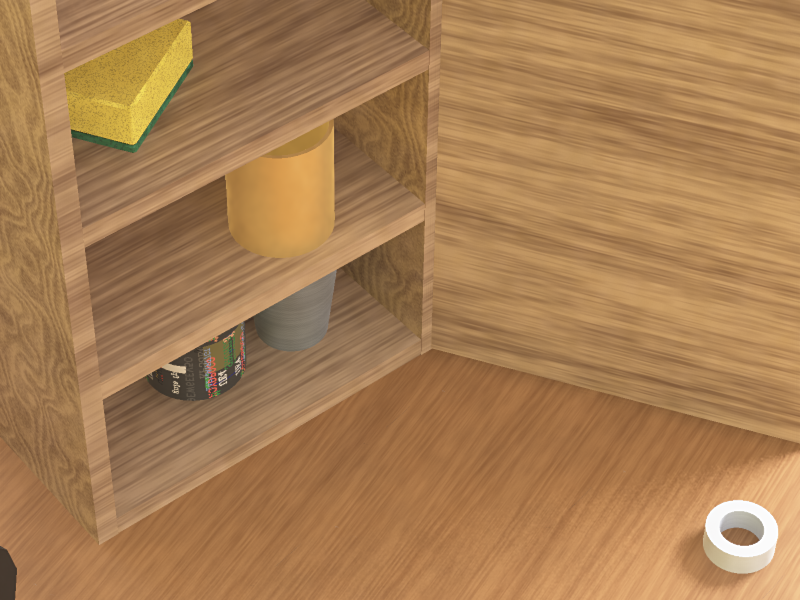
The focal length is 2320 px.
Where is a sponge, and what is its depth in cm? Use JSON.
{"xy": [129, 87], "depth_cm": 147.0}
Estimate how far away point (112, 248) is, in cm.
162.5
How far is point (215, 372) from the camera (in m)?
1.69
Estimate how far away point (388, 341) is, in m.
1.76
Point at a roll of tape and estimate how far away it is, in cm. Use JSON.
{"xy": [735, 553], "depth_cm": 161.8}
